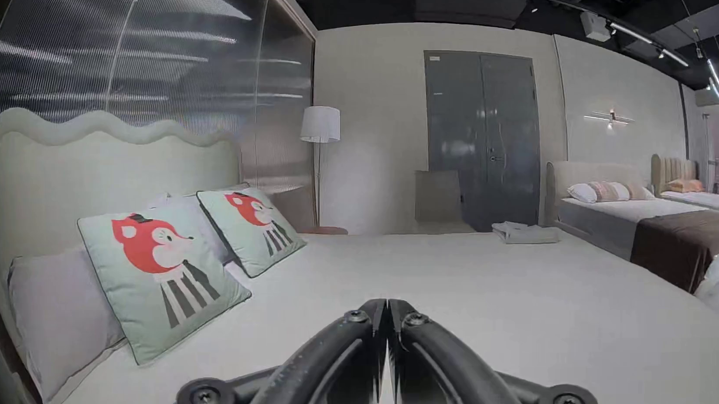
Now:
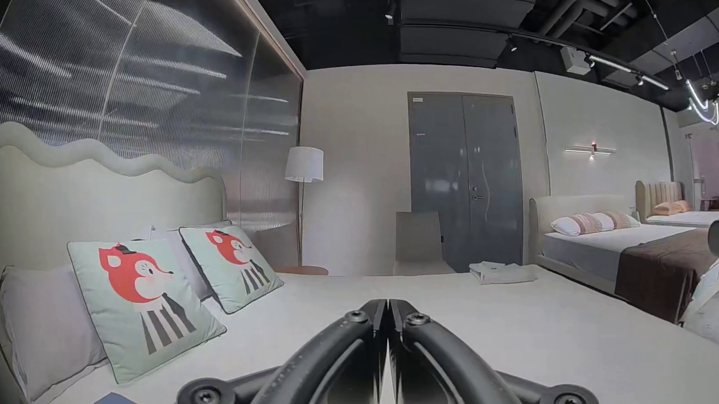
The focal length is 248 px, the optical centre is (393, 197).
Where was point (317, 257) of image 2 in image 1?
[335, 217]
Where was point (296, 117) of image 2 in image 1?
[309, 79]
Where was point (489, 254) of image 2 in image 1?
[509, 215]
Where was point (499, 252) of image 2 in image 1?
[518, 214]
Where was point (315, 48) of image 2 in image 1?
[326, 8]
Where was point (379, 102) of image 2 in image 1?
[395, 61]
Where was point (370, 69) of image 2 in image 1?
[384, 28]
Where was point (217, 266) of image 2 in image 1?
[238, 229]
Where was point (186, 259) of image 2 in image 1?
[205, 224]
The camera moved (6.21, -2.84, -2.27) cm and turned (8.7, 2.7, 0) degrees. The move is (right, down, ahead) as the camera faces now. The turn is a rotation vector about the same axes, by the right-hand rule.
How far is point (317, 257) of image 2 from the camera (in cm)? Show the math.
In image 1: (335, 217)
Lens distortion: small
With the camera's turn undone = (335, 217) rotated by (-8.7, -2.7, 0) degrees = (321, 256)
Disparity in x = 321 − 317 = 4 px, too small to triangulate
Depth by eye ≈ 283.7 cm
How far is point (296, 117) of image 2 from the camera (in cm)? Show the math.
In image 1: (309, 79)
Lens distortion: too large to triangulate
Depth by eye ≈ 289.4 cm
